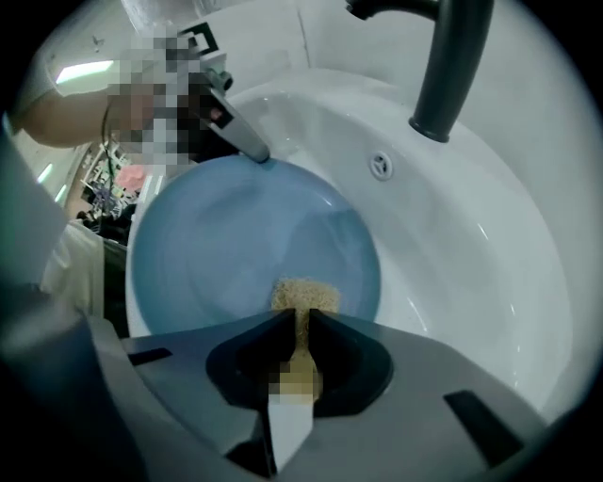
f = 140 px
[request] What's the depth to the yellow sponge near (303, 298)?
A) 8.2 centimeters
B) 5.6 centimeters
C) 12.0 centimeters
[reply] C)
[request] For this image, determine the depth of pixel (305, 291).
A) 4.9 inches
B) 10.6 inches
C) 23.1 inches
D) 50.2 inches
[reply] A)
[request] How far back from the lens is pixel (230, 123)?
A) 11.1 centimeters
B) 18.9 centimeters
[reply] A)
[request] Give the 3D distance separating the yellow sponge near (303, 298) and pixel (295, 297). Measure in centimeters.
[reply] 0.8 centimeters
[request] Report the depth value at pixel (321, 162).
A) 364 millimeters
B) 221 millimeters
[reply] B)
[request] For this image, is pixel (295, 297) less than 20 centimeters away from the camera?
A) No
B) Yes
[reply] B)
